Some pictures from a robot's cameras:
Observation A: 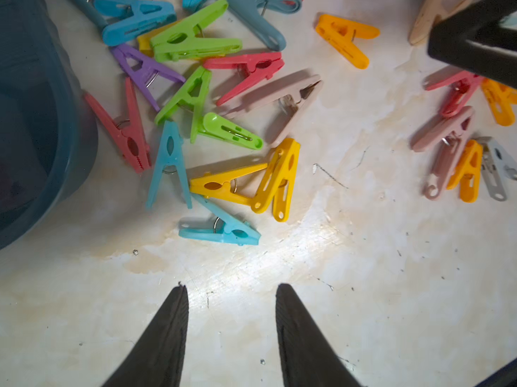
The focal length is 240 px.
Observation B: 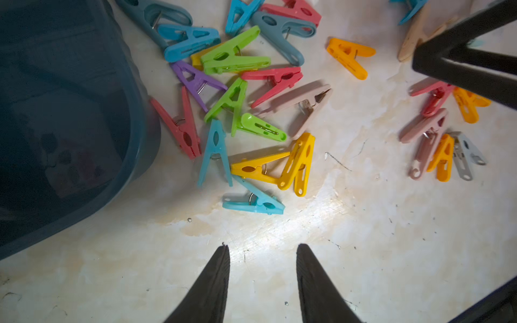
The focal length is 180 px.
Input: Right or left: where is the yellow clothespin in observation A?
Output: right
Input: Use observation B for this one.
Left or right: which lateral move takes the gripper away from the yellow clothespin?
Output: left
